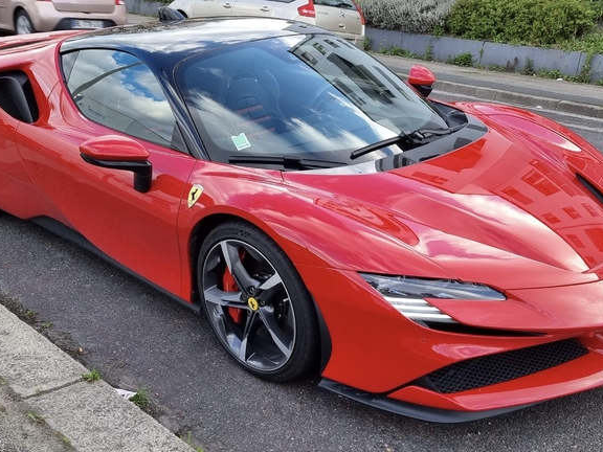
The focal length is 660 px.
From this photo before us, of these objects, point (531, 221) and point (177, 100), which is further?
point (177, 100)

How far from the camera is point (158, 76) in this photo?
114 inches

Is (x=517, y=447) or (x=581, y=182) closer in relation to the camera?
(x=517, y=447)

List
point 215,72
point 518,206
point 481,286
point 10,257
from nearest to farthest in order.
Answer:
point 481,286
point 518,206
point 215,72
point 10,257

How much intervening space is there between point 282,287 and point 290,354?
248 millimetres

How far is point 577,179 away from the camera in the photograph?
2791 mm

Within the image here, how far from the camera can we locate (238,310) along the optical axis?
104 inches

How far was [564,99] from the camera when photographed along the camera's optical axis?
326 inches

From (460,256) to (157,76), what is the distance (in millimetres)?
1584

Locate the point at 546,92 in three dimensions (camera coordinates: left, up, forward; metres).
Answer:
(-3.28, 1.78, 8.81)

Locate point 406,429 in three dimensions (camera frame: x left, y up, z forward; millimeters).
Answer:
(-365, -706, 2284)

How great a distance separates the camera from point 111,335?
2895mm

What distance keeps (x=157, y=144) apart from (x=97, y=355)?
93cm

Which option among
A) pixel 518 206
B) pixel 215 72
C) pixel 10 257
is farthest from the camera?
pixel 10 257

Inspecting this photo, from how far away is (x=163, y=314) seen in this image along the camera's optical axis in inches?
121

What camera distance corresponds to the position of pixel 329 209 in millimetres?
2294

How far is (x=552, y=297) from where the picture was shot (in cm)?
205

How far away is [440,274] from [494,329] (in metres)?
0.23

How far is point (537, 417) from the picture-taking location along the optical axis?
2.30 metres

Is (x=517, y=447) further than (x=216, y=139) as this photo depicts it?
No

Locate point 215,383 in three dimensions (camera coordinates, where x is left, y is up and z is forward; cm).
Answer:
(34, -61, 255)

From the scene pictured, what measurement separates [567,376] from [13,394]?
1899mm

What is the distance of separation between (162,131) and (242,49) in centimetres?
56
